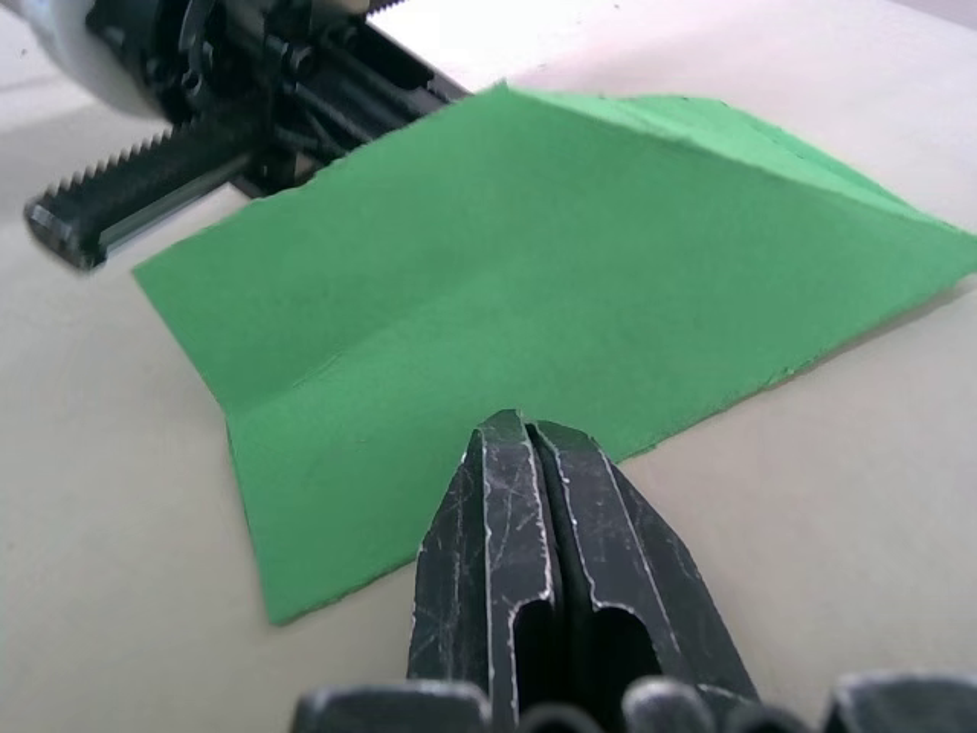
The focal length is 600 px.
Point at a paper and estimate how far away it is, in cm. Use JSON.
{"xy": [608, 268], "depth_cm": 11.9}
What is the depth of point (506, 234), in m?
0.12
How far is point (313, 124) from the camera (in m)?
0.13
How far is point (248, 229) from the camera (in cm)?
12.6
